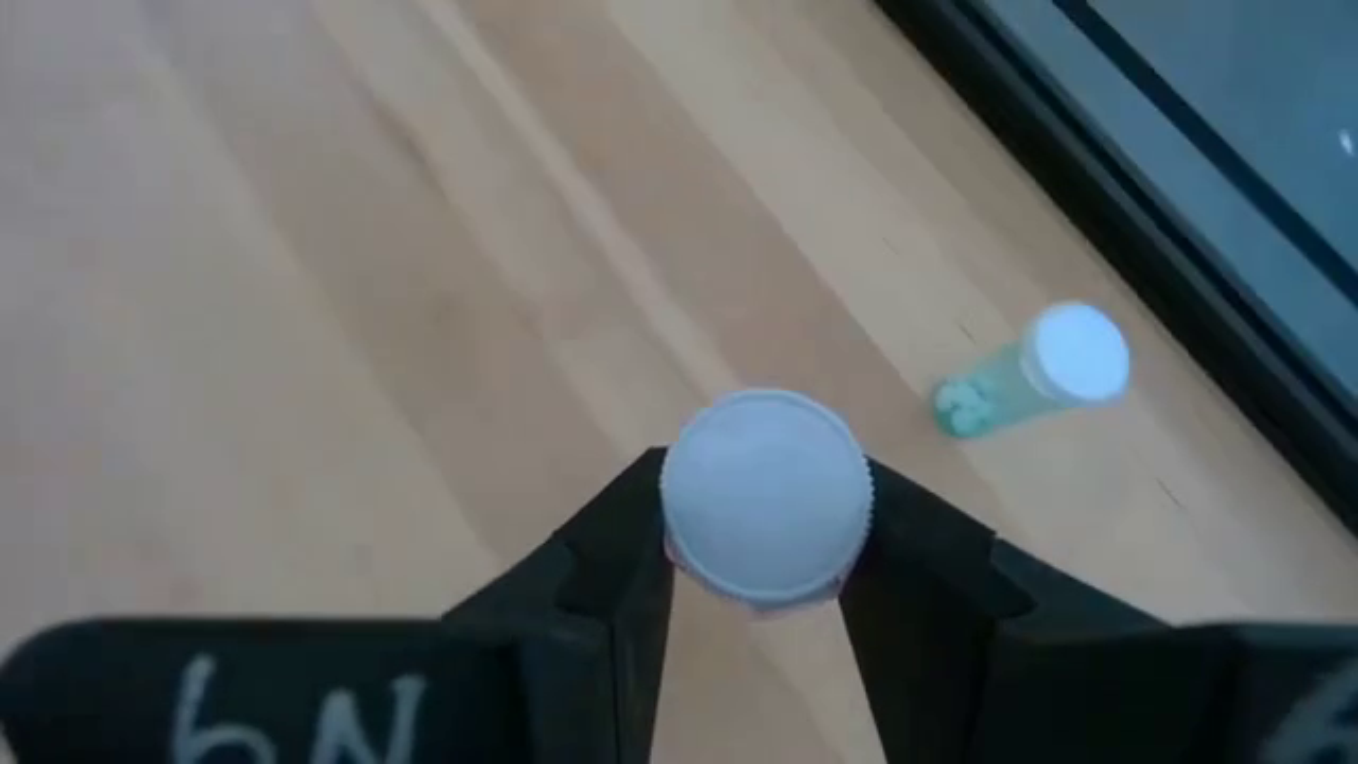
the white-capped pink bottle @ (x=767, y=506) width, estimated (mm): 27
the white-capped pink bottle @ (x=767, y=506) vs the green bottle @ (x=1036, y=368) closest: white-capped pink bottle
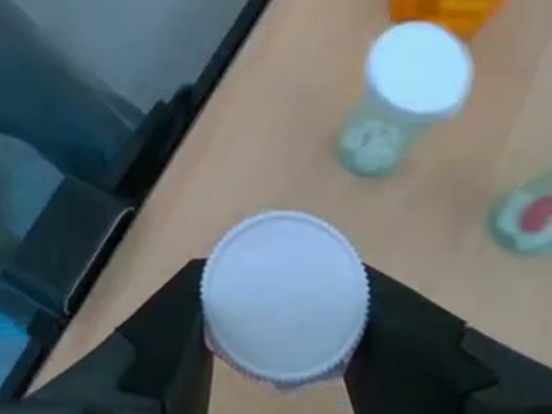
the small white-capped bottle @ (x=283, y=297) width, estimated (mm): 26
